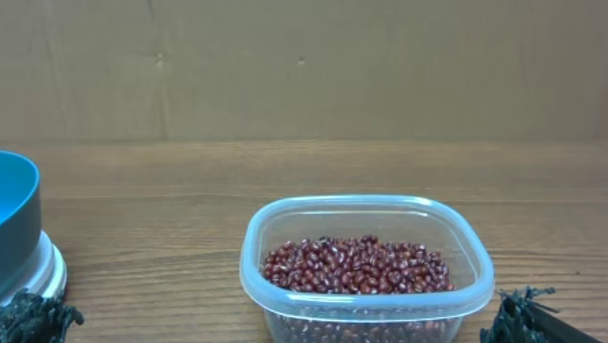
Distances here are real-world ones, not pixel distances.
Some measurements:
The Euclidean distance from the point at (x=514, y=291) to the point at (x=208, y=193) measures 12.4 in.
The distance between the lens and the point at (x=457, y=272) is 12.3 in.
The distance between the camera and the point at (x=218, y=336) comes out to 12.6 in.
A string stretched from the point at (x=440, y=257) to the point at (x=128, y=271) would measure 10.2 in.
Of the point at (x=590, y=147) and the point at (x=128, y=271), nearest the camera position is the point at (x=128, y=271).
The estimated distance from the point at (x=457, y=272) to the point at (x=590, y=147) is 16.7 in.
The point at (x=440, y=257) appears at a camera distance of 13.2 in.
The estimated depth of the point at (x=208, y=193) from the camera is 19.6 in.
